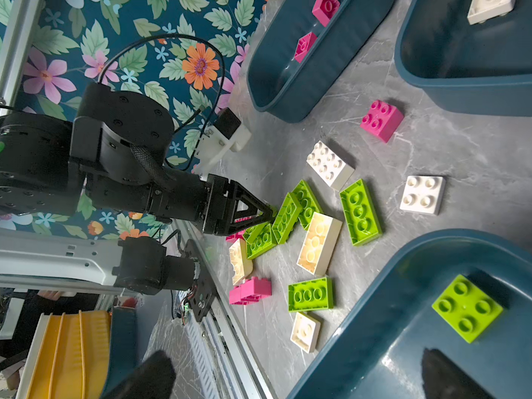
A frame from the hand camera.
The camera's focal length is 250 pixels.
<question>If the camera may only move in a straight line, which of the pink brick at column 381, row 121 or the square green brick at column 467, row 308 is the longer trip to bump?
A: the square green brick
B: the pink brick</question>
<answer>B</answer>
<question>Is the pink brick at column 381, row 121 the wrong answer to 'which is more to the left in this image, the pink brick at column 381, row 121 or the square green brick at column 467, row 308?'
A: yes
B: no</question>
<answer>B</answer>
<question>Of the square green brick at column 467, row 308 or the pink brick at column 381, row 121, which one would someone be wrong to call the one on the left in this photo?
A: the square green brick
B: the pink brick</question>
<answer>A</answer>
